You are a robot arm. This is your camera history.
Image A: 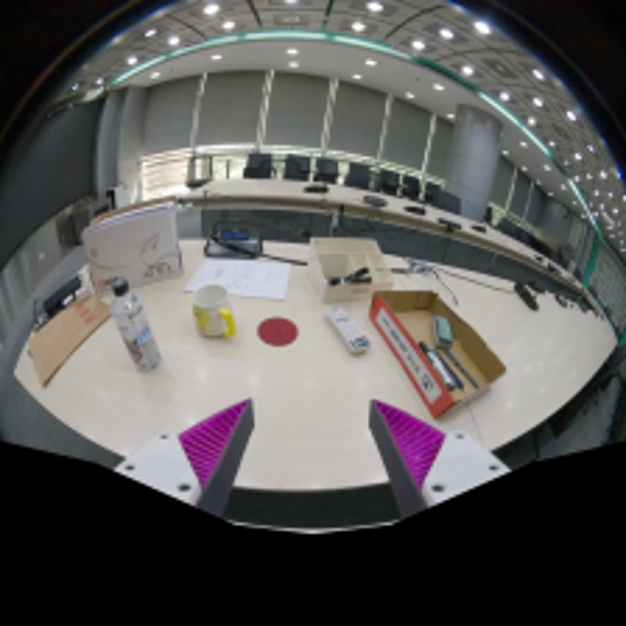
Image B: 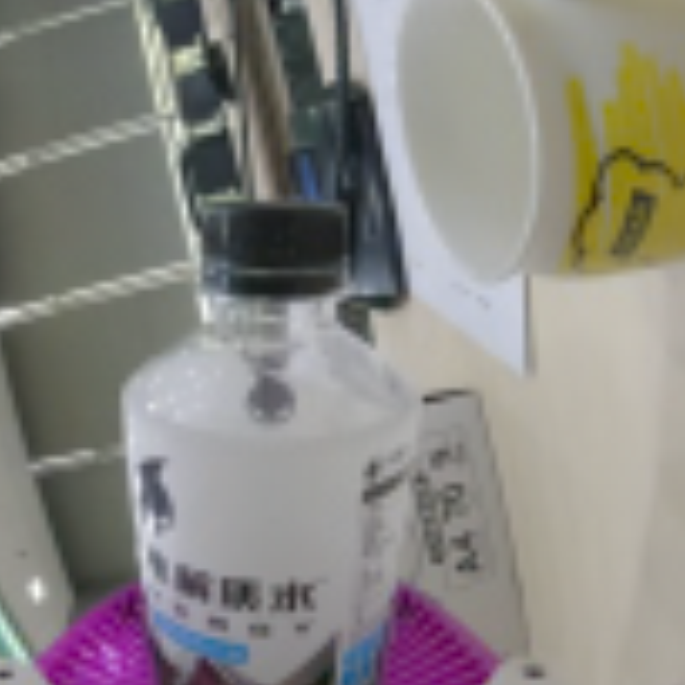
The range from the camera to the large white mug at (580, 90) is 10 cm.
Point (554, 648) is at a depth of 32 cm.
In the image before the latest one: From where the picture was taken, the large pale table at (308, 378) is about 45 cm away.
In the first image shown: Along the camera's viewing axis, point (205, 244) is 86 cm out.
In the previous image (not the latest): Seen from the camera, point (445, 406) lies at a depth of 38 cm.
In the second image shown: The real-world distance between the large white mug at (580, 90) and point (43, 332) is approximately 532 cm.
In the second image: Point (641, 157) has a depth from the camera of 11 cm.
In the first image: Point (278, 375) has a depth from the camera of 45 cm.
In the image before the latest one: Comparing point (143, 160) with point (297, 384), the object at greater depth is point (143, 160).
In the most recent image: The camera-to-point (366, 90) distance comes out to 46 cm.
